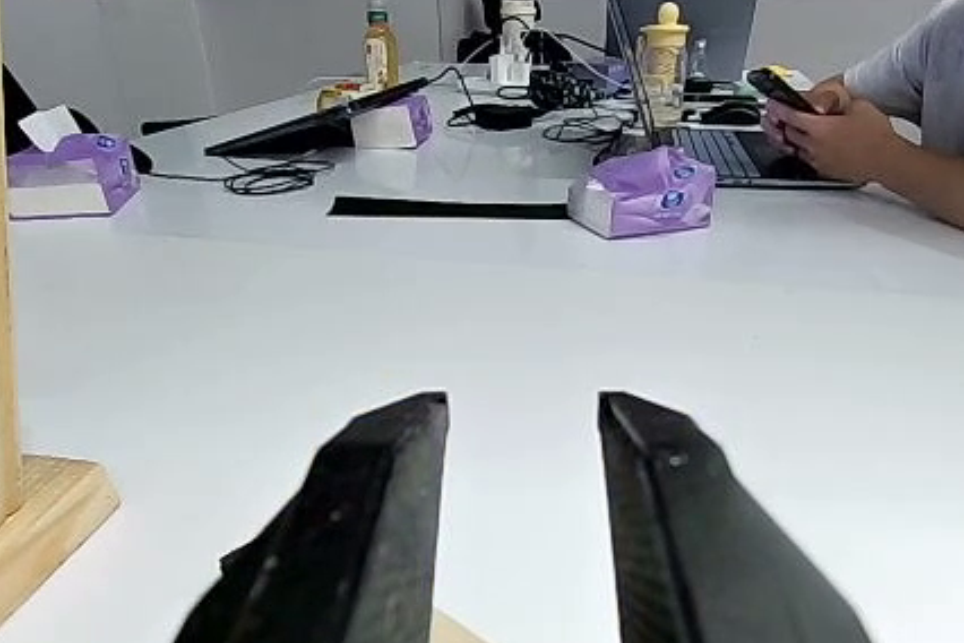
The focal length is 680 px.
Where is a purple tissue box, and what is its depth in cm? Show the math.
Pixel: (659, 191)
Edge pixels: (569, 202), (713, 184)
Span in pixels = sqrt((713 - 569)**2 + (202 - 184)**2) = 145 px
Physical span ~ 13.6 cm
Distance = focal length * physical span / span in pixels = 680 * 13.6 / 145 = 63.8 cm
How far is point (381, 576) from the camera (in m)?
0.07
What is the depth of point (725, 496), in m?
0.07
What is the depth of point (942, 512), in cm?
30.2
